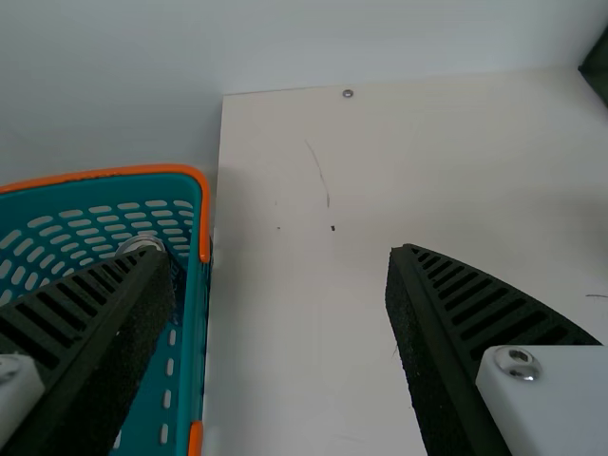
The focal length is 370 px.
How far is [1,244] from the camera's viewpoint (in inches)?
15.81

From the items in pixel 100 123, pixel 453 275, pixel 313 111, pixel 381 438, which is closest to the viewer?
pixel 453 275

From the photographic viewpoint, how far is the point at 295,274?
371 mm

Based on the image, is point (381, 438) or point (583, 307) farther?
point (583, 307)

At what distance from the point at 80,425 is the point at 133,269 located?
4.4 centimetres

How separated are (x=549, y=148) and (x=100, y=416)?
1.644 feet

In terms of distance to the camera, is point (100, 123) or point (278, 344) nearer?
point (278, 344)

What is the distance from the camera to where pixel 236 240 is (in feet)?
1.29

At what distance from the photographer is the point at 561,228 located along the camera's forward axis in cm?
37.9

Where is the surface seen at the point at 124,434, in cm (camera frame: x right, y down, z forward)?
(-20.8, 24.7, 42.7)

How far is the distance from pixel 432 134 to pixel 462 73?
12.0 centimetres

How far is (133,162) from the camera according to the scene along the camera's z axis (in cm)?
60.1

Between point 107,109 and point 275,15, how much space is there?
0.27m

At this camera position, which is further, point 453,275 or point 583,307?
point 583,307

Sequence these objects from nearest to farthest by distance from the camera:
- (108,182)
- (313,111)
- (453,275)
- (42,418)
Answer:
(42,418)
(453,275)
(108,182)
(313,111)

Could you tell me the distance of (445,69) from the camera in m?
0.49

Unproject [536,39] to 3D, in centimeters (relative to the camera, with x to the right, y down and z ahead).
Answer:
(29.3, -23.0, 46.2)

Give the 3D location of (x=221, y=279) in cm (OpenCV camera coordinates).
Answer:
(-8.2, 5.8, 37.2)

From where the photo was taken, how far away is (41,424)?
0.200ft

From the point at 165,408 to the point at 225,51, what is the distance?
0.44 metres

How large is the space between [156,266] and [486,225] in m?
0.36

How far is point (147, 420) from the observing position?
435 mm

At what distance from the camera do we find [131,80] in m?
0.47
